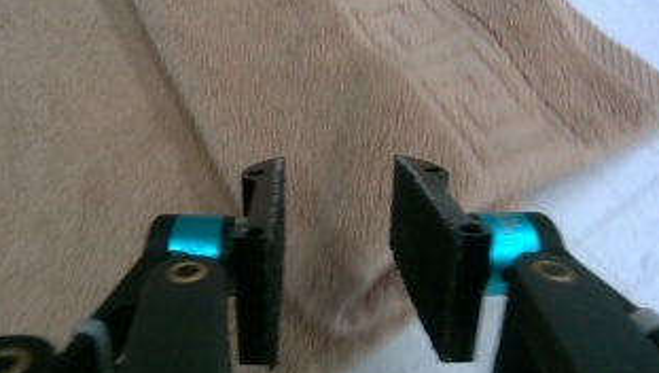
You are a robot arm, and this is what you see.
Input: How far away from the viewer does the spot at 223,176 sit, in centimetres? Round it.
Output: 16
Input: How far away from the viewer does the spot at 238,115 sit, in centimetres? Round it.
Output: 17
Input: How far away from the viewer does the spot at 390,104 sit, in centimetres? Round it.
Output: 16
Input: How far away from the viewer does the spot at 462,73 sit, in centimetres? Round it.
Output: 18
